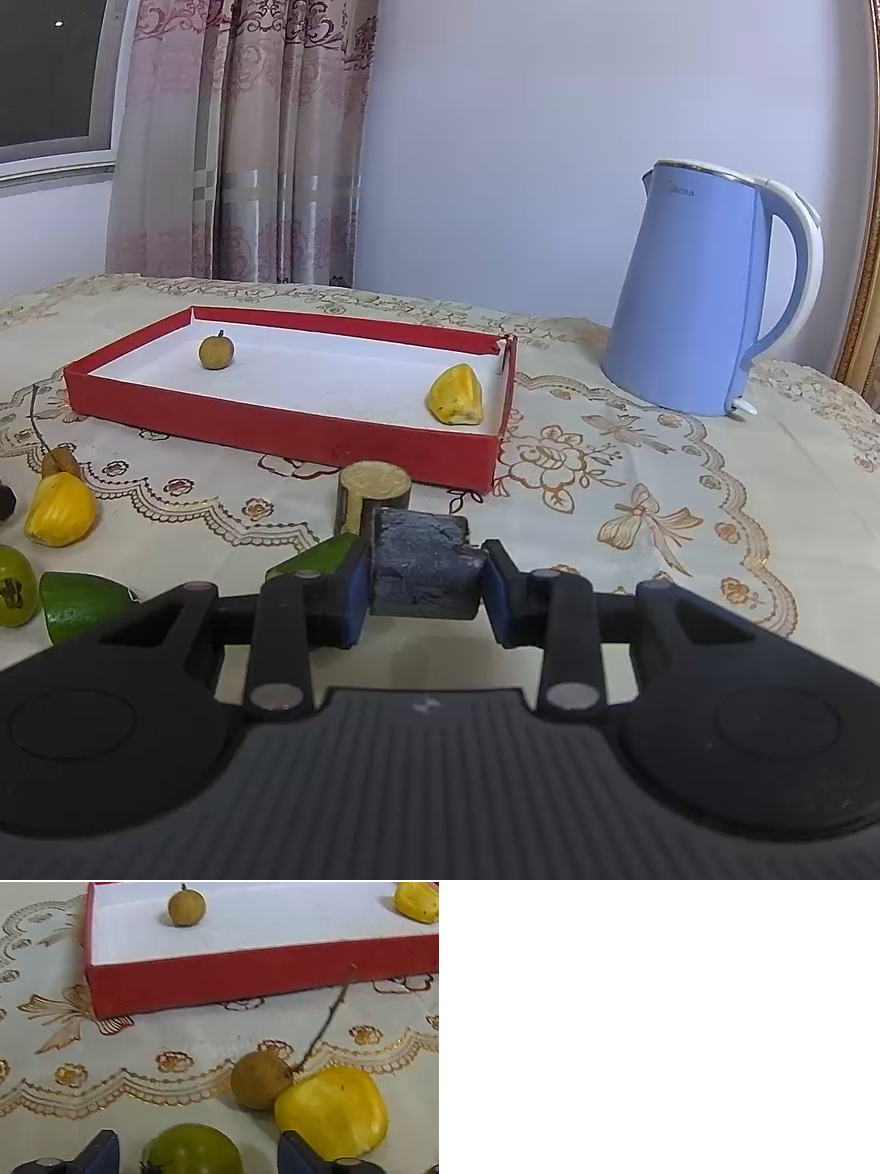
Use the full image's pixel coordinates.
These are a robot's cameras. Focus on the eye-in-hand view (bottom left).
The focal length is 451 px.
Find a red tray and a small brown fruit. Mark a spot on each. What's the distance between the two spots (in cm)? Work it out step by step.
Red tray: pixel (299, 970), depth: about 25.7 cm
Small brown fruit: pixel (186, 907), depth: about 33.0 cm
Gap in the image plane: about 8.9 cm
Depth gap = 33.0 - 25.7 = 7.3 cm
Straight-line distance = sqrt(gap in the image plane^2 + depth gap^2) = sqrt(8.9^2 + 7.3^2) = 11.5 cm
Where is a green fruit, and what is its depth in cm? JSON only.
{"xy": [194, 1171], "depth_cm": 13.0}
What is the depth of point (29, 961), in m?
0.318
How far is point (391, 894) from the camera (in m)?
0.398
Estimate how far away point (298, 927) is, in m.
0.338
